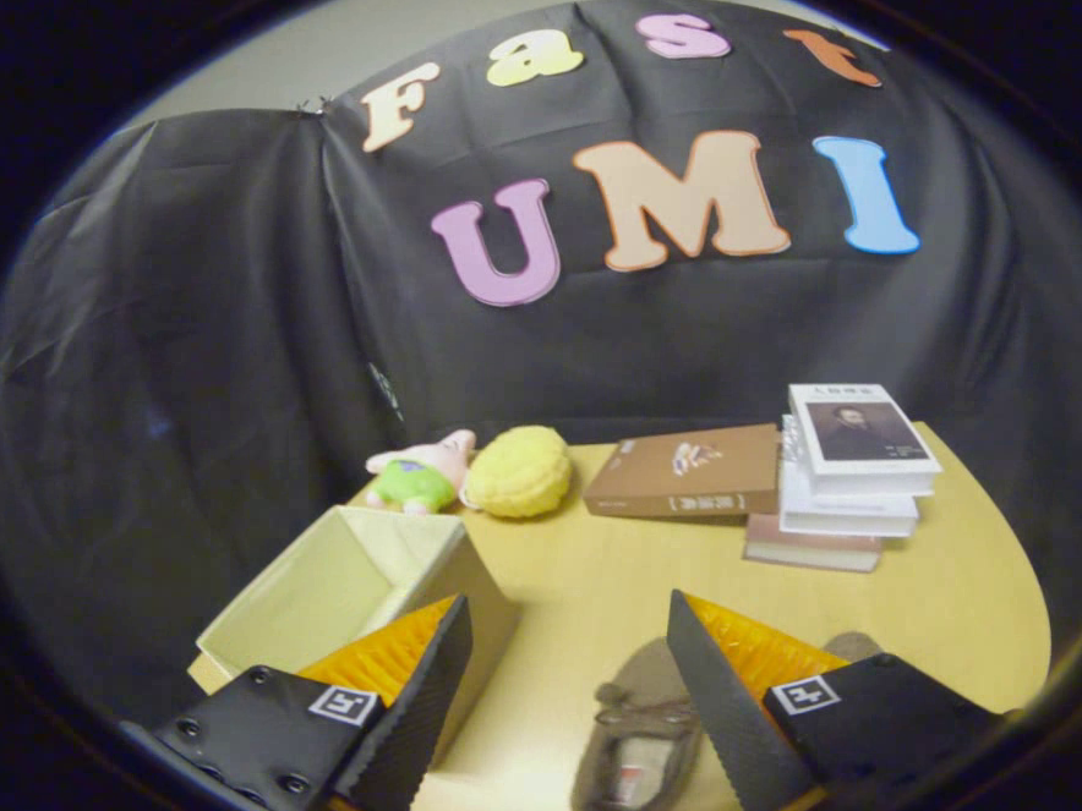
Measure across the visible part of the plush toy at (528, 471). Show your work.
Physical size ≈ 15.4 cm
Edge pixels: (469, 471), (572, 471)
Size in the image = 572 − 469 = 103 px
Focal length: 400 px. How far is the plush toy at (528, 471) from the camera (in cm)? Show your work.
Distance from the camera = focal length × physical size / size in the image = 400 × 15.4 / 103 = 59.8 cm
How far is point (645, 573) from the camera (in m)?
0.440
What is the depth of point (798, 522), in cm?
38.7
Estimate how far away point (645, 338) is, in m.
0.793
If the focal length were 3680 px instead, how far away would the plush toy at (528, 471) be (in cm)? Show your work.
Distance from the camera = focal length × physical size / size in the image = 3680 × 15.4 / 103 = 550.2 cm
